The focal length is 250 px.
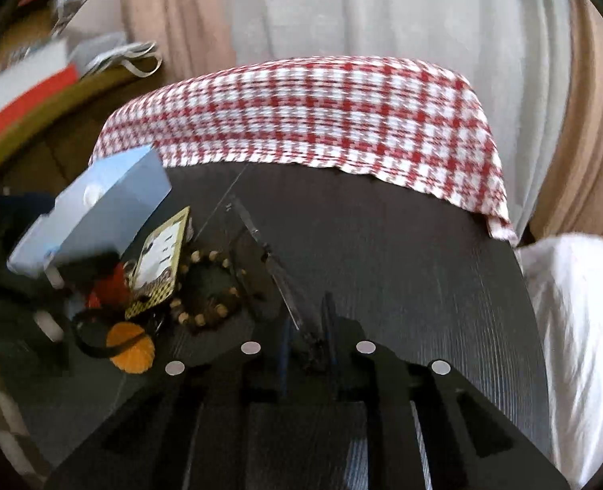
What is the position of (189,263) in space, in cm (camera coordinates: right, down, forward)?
(-9.6, 1.6, 19.4)

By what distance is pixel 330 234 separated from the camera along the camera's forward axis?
203 mm

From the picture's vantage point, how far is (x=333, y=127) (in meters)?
0.26

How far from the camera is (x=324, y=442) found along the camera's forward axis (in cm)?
9.9

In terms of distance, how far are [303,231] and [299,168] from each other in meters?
0.11

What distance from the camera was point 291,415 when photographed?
0.11 meters

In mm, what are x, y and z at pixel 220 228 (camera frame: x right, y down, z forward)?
(-77, -15, 224)

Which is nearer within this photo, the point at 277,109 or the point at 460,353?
the point at 460,353

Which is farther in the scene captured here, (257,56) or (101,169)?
(257,56)

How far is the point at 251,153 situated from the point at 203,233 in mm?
146

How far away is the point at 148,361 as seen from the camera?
0.414 ft

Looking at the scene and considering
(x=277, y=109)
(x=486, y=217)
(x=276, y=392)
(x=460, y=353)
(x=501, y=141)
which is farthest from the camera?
(x=501, y=141)

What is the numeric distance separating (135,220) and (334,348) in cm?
25.2

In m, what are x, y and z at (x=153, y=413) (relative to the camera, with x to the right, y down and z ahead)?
(-0.041, 0.047, 0.047)

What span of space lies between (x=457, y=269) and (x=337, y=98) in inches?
8.15

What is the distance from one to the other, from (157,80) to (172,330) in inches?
27.81

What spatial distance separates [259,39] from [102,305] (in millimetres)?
837

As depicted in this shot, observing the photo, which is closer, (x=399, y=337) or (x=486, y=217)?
(x=399, y=337)

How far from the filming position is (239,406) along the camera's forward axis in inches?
2.08

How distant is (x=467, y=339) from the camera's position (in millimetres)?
124

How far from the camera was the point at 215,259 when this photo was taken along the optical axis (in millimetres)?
189

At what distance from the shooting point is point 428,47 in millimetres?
475

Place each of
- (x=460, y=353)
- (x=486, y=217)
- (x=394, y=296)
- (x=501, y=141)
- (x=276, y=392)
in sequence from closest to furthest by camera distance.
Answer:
(x=276, y=392) < (x=460, y=353) < (x=394, y=296) < (x=486, y=217) < (x=501, y=141)
